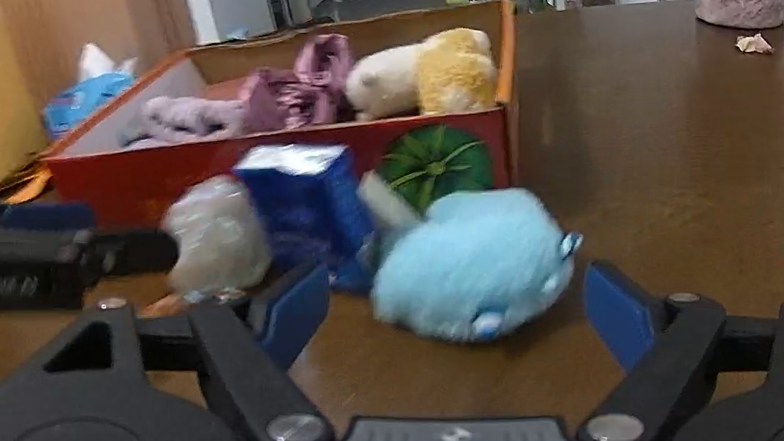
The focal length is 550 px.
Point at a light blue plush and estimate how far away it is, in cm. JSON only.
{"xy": [487, 261], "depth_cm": 21.6}
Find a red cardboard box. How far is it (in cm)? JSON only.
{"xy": [129, 189], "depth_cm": 30.6}
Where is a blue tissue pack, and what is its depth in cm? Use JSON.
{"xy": [304, 192], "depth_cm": 23.0}
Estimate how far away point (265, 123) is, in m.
0.395
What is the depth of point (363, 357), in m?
0.221
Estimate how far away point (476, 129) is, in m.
0.265
